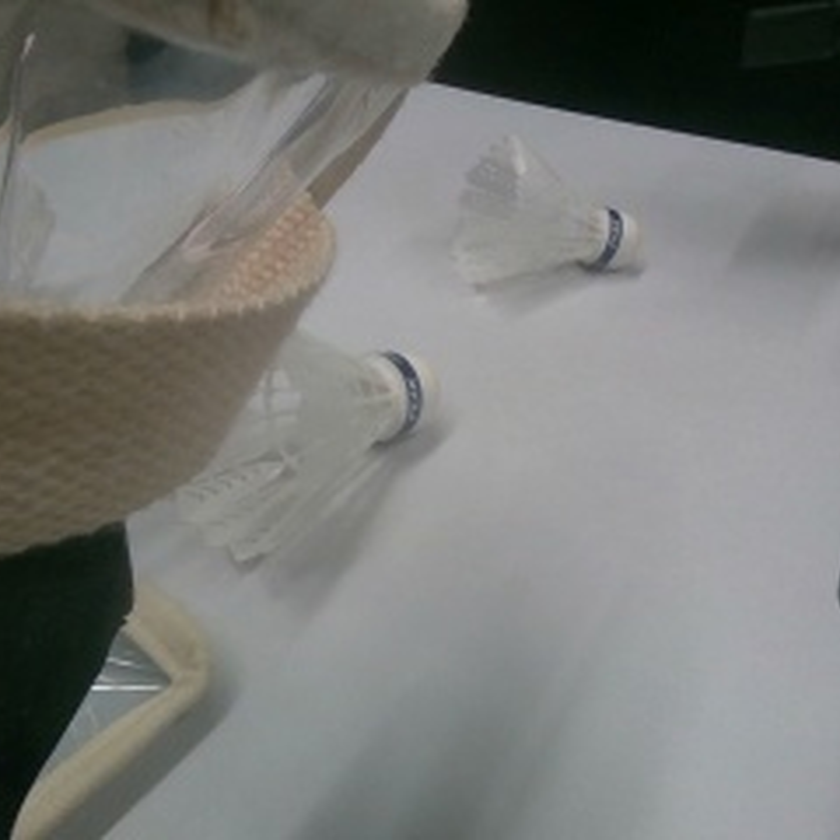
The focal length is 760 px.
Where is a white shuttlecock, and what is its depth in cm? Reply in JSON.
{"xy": [337, 404], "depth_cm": 18.6}
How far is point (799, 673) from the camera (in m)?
0.175
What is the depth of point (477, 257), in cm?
32.8
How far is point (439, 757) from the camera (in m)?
0.153
